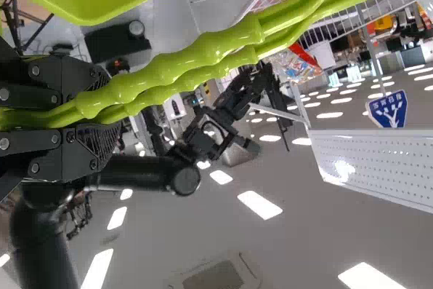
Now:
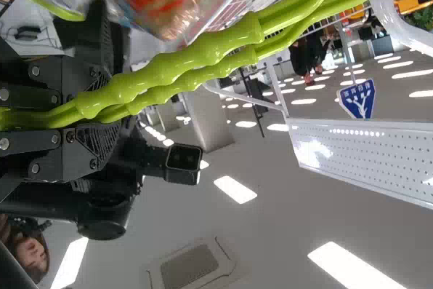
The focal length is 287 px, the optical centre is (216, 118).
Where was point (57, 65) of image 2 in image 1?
on the gripper
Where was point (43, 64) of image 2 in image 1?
on the gripper
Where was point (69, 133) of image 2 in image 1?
on the gripper
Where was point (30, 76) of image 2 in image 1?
on the gripper
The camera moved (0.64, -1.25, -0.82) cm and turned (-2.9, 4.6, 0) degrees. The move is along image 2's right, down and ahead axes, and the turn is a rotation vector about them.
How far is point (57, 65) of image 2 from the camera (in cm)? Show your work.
Match in image 1: it moves with the camera, so can't triangulate
Depth by eye ≈ 13.7 cm
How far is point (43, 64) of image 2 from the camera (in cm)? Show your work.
Match in image 1: it moves with the camera, so can't triangulate
Depth by eye ≈ 13.0 cm
